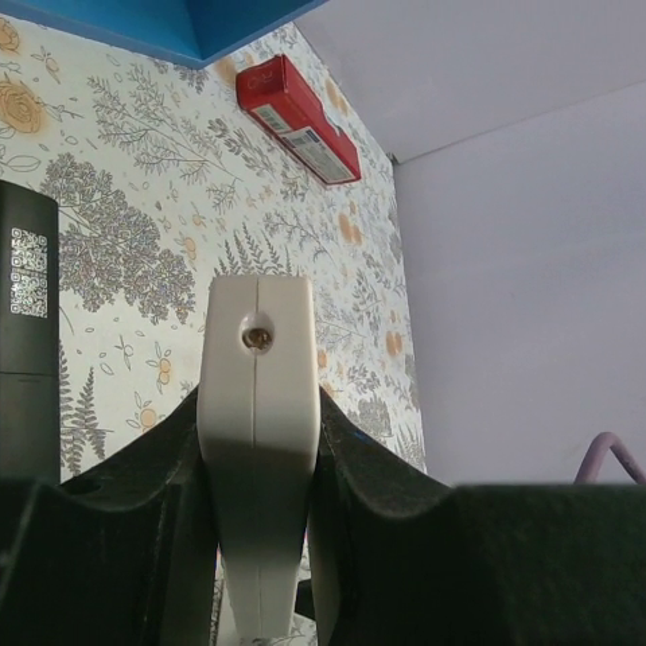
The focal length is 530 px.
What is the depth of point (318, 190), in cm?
61.2
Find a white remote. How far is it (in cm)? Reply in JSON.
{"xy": [255, 365], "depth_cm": 9.0}
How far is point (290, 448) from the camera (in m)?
0.086
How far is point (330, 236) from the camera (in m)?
0.620
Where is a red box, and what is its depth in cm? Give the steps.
Position in the image: (299, 120)
Endpoints: (279, 142), (324, 107)
Size in the image = √((324 − 279)² + (142 − 107)²) = 57 px
True size ≈ 5.6 cm
Depth = focal length × true size ÷ size in the image = 530 × 5.6 ÷ 57 = 52.1 cm
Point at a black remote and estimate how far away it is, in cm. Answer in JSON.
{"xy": [16, 338], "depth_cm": 23.2}
